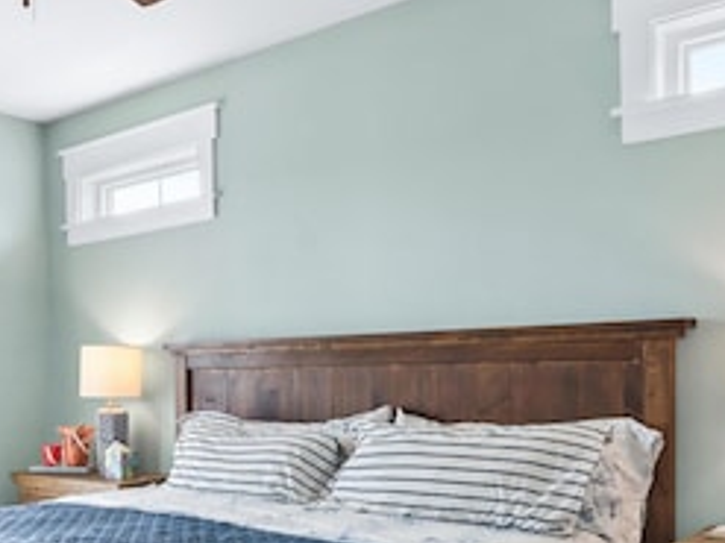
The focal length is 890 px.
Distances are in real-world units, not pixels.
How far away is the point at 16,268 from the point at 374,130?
2146 mm

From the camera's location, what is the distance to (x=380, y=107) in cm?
373

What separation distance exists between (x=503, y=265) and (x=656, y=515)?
98 cm

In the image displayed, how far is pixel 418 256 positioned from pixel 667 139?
0.90 meters

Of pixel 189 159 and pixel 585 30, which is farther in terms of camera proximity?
pixel 189 159

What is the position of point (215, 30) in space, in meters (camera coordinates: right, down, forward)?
(-0.62, -0.99, 3.80)

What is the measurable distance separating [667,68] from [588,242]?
0.58 meters

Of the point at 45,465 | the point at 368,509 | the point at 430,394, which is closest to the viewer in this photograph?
the point at 368,509

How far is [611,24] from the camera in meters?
3.29

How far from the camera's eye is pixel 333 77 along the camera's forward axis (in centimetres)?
385

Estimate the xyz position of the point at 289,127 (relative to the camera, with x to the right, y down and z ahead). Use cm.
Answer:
(-34, -61, 395)

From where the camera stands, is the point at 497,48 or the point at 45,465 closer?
the point at 497,48

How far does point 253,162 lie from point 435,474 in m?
1.81

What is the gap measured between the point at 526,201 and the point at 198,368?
62.8 inches

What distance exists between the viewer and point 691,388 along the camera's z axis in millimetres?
3028

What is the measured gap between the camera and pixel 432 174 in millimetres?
3581

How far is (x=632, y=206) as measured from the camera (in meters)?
3.20

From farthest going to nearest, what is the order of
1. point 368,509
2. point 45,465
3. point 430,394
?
point 45,465
point 430,394
point 368,509

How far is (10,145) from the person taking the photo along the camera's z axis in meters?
4.67

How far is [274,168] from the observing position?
3.99m

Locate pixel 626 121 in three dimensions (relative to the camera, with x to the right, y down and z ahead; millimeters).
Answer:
(805, -458, 3225)

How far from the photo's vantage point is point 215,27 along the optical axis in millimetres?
3767
